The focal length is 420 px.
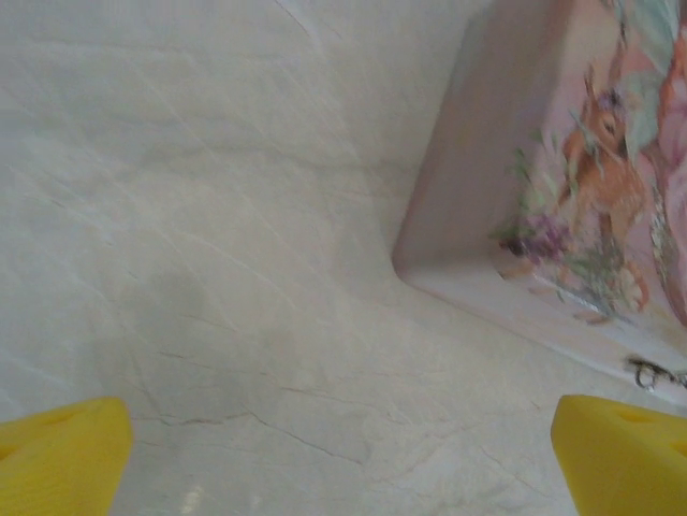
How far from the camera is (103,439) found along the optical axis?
0.08 meters

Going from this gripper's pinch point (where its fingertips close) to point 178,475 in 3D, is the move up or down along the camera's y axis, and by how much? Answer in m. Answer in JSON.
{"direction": "down", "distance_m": 0.053}

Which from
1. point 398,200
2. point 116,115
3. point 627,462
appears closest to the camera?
point 627,462

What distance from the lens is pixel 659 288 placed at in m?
0.16

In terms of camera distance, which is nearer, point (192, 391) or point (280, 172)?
point (192, 391)

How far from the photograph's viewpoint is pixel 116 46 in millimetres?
177

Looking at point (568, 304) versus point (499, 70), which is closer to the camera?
point (568, 304)

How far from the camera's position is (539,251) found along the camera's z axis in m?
0.14

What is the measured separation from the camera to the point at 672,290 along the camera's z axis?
16.3 cm

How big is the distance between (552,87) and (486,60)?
0.213 feet

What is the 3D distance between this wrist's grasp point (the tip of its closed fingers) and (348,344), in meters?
0.11

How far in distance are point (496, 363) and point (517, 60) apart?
0.15 meters

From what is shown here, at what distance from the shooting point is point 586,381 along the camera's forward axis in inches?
10.19

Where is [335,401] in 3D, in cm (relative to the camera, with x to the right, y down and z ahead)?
(-0.1, 6.7, 19.8)

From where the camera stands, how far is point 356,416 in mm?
201

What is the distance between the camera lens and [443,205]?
0.19 metres

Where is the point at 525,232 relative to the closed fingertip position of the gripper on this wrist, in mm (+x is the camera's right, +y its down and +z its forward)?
(60, -44, 43)

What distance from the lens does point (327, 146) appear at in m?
0.21

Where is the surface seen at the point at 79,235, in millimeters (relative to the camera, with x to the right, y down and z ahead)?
(-102, -9, 166)

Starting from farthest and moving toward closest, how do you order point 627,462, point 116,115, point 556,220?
1. point 116,115
2. point 556,220
3. point 627,462

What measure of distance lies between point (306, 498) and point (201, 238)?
12.6 centimetres

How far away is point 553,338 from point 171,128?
209 mm

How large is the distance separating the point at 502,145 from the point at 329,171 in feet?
0.27

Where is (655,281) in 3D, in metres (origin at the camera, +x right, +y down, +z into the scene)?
(0.121, 0.008, 0.159)

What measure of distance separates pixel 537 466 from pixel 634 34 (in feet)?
0.72

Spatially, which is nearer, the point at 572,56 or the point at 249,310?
the point at 572,56

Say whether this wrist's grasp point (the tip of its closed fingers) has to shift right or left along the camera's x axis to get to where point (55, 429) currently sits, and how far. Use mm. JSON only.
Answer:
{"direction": "left", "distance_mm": 51}
